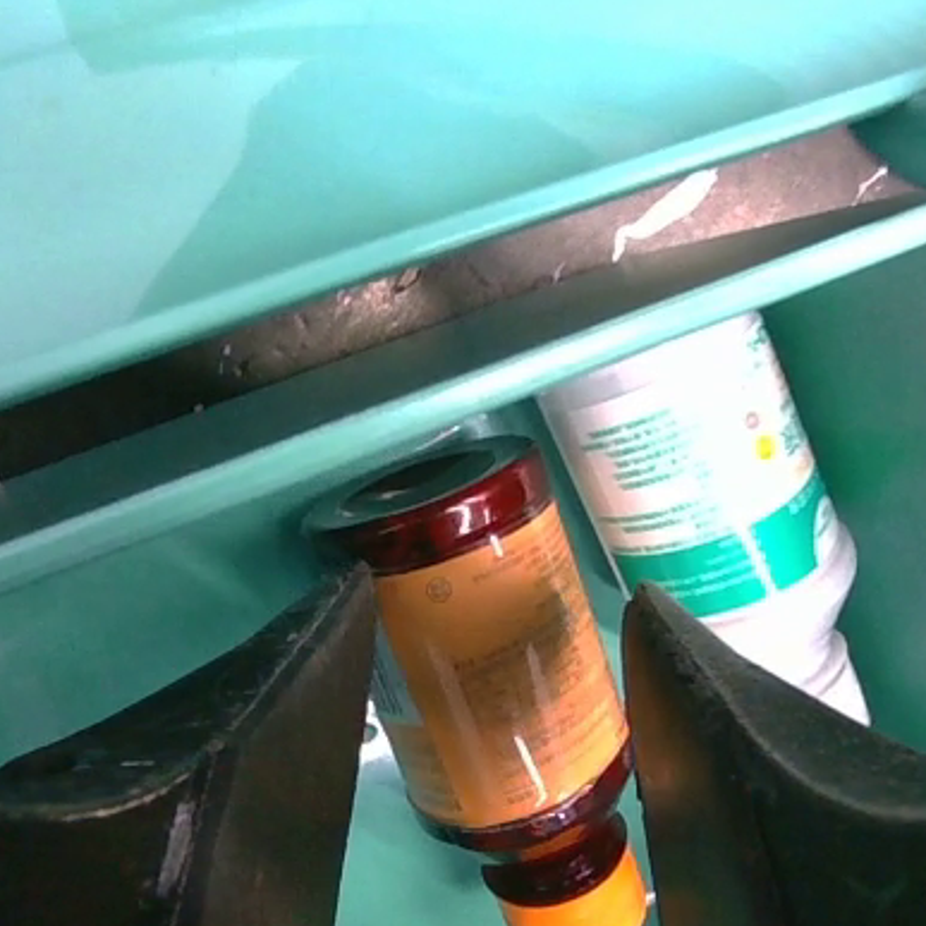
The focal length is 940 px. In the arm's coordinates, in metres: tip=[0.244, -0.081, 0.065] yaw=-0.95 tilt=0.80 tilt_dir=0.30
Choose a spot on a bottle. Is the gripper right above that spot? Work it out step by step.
Bottle: pixel (498, 704)
Going straight down, the gripper lands at: (493, 604)
Error right in the image ~ 0.001 m
Error up in the image ~ -0.016 m
Image right, in the arm's axes = (cos(yaw), sin(yaw)) = (cos(-0.95), sin(-0.95)) = (0.582, -0.813)
Image up, in the arm's axes = (-sin(yaw), cos(yaw)) = (0.813, 0.582)
Move = error right * image right + error up * image up = 0.001 * (0.582, -0.813) + (-0.016) * (0.813, 0.582) = (-0.012, -0.010) m
Goal = tip + move = (0.244, -0.081) + (-0.012, -0.010) = (0.232, -0.091) m
Distance to move = sqrt((-0.012)**2 + (-0.010)**2) = 0.016 m
Lined up (within 0.02 m)? 0.016 < 0.02, so yes
